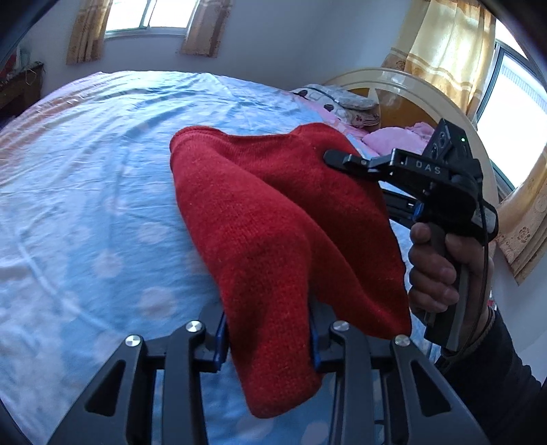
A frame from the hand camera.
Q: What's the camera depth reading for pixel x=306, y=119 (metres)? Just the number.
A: 0.649
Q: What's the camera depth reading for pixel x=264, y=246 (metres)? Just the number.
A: 0.091
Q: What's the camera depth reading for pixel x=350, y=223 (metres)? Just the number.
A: 0.162
